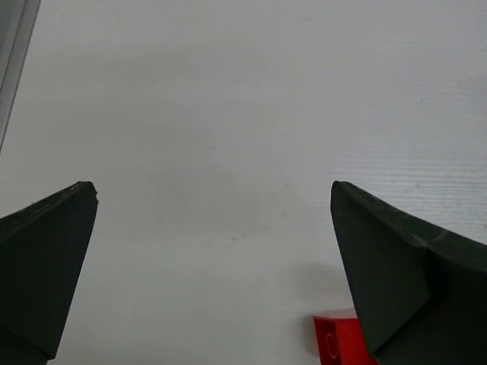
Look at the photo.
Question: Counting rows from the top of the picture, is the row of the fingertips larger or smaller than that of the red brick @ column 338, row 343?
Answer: smaller

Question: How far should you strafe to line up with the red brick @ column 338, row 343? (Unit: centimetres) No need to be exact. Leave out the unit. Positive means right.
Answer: 7

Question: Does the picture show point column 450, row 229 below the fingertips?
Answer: yes

